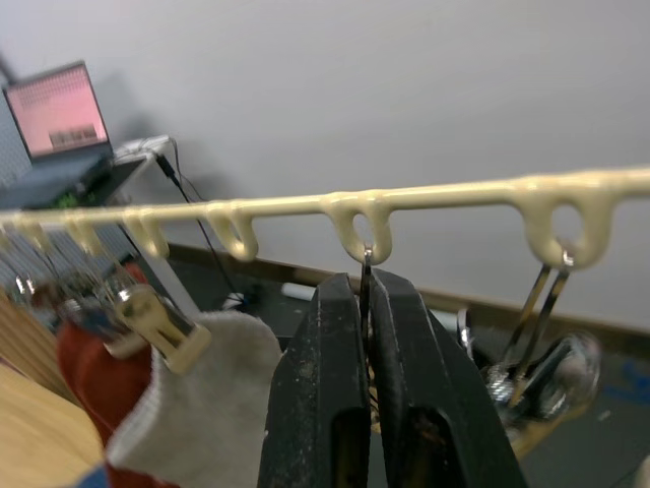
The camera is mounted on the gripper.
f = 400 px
[INFO] the spot at (359, 352) depth: 66 millimeters
[INFO] camera range to the spot at (56, 137): 1077 millimeters
[INFO] the spot at (323, 365) distance from the spot at (78, 139): 1229 millimeters
[INFO] the spot at (472, 314) z-depth: 1047 millimeters
[INFO] the spot at (78, 139) camera depth: 1056 millimeters
[INFO] depth to the spot at (309, 391): 61 millimeters
[INFO] the spot at (278, 414) distance from lens: 61 millimeters
[INFO] lens-to-spot at (323, 365) distance: 63 millimeters
